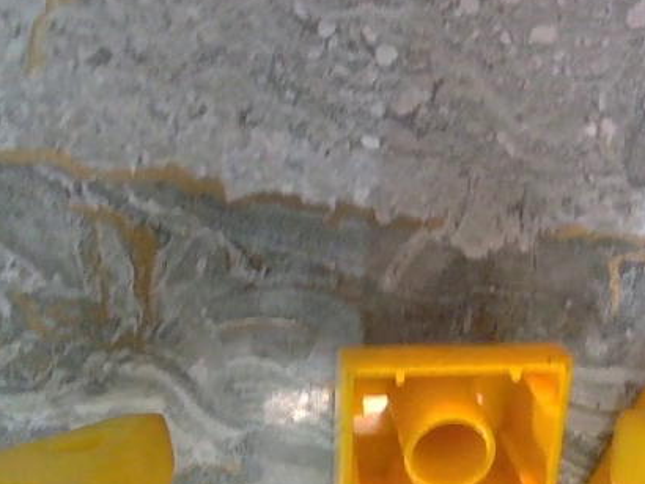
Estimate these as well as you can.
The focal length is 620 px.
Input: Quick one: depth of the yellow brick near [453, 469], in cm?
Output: Estimated at 9.0cm.
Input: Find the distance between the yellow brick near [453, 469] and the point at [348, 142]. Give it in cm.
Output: I'd say 5.1cm.
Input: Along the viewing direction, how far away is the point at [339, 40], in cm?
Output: Estimated at 9.1cm.
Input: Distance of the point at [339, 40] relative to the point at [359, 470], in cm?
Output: Best guess: 6.5cm.
